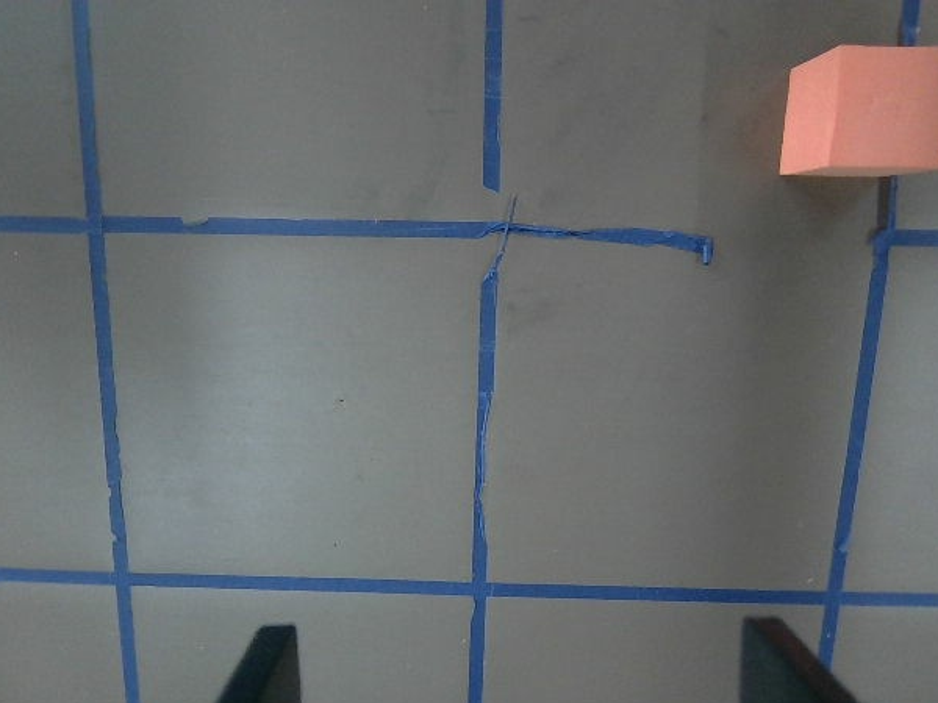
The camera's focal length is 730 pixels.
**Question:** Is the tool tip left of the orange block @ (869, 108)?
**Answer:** yep

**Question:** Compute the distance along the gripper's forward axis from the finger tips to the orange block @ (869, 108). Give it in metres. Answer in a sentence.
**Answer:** The fingertips would draw level with the orange block @ (869, 108) after a forward move of 0.227 m.

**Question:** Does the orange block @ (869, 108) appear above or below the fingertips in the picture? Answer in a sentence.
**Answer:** In the picture, the orange block @ (869, 108) is above the fingertips.

